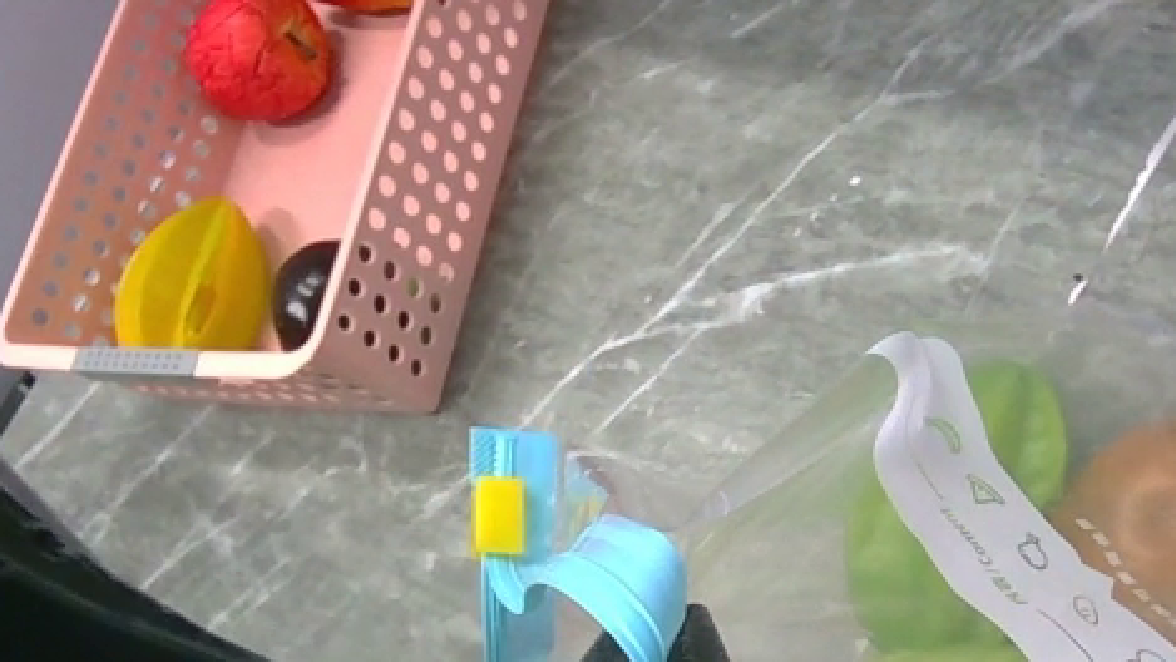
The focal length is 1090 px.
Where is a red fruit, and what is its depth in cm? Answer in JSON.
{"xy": [262, 58], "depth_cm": 54.4}
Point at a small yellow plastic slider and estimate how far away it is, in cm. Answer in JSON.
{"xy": [497, 492], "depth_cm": 19.9}
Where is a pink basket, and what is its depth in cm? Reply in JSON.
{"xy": [372, 176], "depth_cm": 42.8}
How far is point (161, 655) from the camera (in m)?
0.231
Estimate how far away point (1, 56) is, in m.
0.593
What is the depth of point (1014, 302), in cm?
38.1
